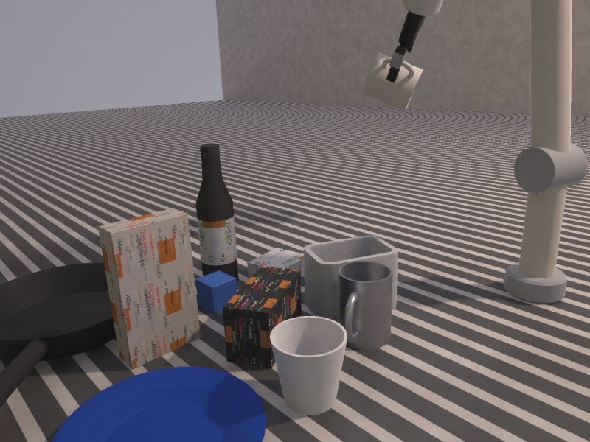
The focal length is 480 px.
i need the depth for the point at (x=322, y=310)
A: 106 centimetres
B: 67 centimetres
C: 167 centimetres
B: 67 centimetres
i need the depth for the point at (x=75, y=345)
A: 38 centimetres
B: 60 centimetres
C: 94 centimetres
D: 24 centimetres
B: 60 centimetres
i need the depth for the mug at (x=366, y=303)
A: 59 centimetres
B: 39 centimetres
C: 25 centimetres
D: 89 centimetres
A: 59 centimetres
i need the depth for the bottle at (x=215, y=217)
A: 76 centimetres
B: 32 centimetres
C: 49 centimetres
A: 76 centimetres
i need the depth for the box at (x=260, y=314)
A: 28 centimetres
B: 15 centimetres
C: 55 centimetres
C: 55 centimetres
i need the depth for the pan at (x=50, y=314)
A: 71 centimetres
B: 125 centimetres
A: 71 centimetres
